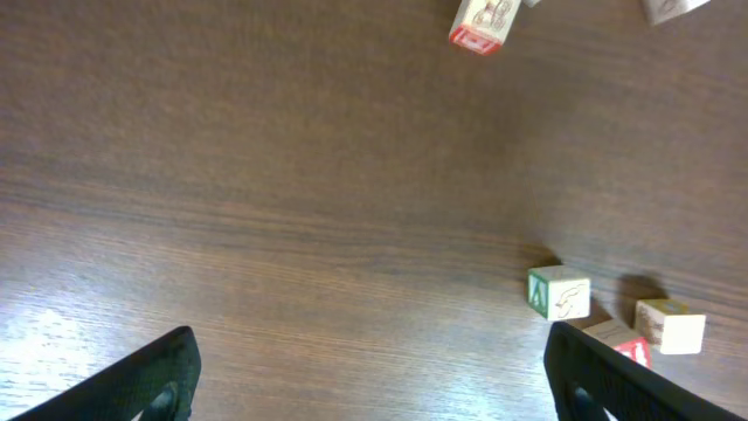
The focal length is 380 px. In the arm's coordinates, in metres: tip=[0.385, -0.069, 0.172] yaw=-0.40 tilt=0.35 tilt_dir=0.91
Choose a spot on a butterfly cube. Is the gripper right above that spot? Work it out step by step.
Butterfly cube: pixel (556, 282)
Where the gripper would land: (349, 228)
Offset right in the picture ≈ 0.143 m
Offset up in the picture ≈ -0.034 m
Picture right, in the arm's axes = (cos(yaw), sin(yaw)) = (cos(-0.40), sin(-0.40)) = (0.921, -0.389)
Picture up, in the arm's axes = (-sin(yaw), cos(yaw)) = (0.389, 0.921)
Move = offset right * picture right + offset up * picture up = 0.143 * (0.921, -0.389) + (-0.034) * (0.389, 0.921) = (0.118, -0.087) m
Target = tip + move = (0.385, -0.069) + (0.118, -0.087) = (0.503, -0.156) m
Distance to move = sqrt(0.118^2 + (-0.087)^2) = 0.147 m
Lined up (within 0.02 m)? 0.147 >= 0.02, so no
